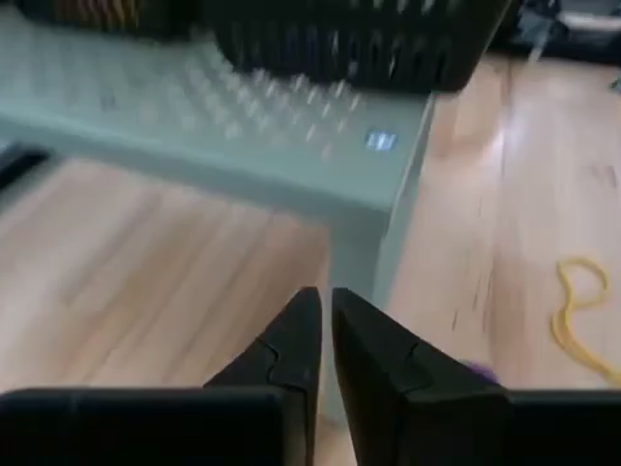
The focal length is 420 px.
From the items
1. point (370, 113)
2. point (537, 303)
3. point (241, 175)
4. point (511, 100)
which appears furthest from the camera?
point (511, 100)

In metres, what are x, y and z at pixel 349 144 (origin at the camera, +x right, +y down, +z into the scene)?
(0.012, -0.027, 0.129)

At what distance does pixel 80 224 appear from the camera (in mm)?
315

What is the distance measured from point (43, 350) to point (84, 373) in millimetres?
33

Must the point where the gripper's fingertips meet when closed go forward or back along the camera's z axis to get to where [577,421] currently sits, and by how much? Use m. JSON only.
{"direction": "back", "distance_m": 0.074}

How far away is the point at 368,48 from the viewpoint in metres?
0.14

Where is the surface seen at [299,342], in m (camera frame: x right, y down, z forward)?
(-0.002, 0.019, 0.074)

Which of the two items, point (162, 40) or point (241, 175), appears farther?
point (162, 40)

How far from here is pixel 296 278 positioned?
283 millimetres

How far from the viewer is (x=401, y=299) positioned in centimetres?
27.3

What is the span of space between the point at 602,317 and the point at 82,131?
0.30 m

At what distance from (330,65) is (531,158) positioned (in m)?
0.31

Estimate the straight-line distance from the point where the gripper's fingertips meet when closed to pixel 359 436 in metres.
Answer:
0.03

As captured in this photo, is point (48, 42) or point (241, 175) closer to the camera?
point (241, 175)

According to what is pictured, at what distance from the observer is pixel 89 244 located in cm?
30.1

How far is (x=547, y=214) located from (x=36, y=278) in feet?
1.25

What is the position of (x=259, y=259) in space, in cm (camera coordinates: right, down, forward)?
(-3.7, 1.9, 29.5)

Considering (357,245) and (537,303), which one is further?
(537,303)

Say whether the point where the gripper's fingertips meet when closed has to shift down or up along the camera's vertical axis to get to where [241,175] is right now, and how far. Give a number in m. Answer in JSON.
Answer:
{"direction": "up", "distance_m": 0.037}

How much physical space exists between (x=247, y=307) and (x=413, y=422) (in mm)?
218

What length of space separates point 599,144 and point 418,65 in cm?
35.9

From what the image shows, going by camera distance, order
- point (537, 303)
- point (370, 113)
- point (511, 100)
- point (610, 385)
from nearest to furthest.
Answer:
1. point (370, 113)
2. point (610, 385)
3. point (537, 303)
4. point (511, 100)

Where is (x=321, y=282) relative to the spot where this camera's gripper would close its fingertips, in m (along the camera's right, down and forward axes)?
(0.002, 0.013, 0.171)

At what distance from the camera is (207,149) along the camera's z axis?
12.5 cm

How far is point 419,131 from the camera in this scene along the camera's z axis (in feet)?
0.44

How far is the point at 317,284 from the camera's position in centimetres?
28.1

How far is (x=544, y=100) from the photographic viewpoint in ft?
1.53
